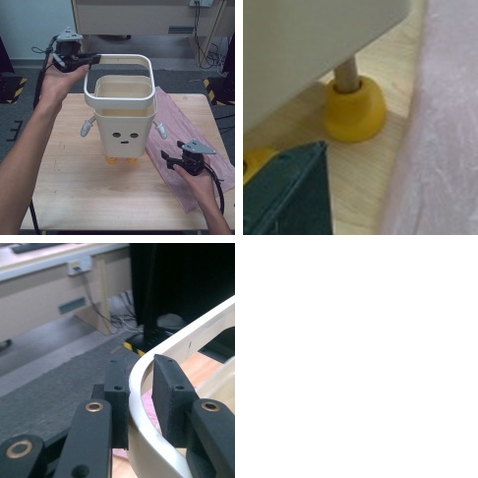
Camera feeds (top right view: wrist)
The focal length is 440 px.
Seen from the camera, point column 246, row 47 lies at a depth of 14.9 centimeters.
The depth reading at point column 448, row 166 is 22.9 centimeters.
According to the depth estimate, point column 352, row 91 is 24.9 centimeters from the camera.
